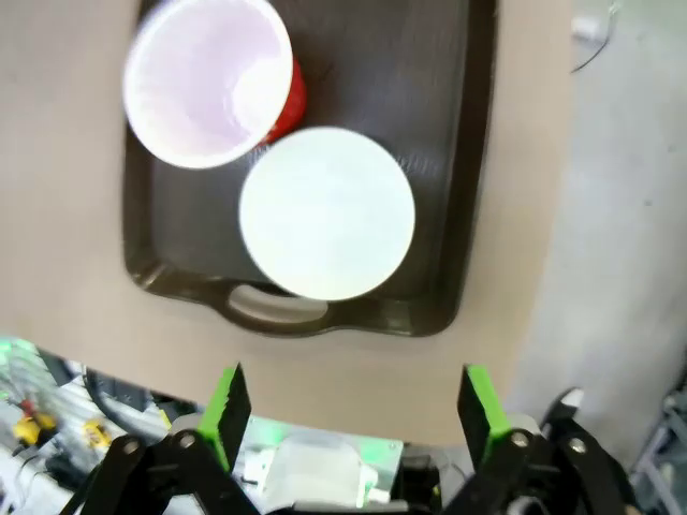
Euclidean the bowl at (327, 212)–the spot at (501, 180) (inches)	5
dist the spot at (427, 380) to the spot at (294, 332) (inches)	5
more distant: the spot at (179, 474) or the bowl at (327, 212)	bowl at (327, 212)
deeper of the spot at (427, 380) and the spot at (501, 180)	spot at (427, 380)
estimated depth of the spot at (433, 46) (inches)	10
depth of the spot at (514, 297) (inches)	12
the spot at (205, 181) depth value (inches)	12
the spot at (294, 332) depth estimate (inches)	12
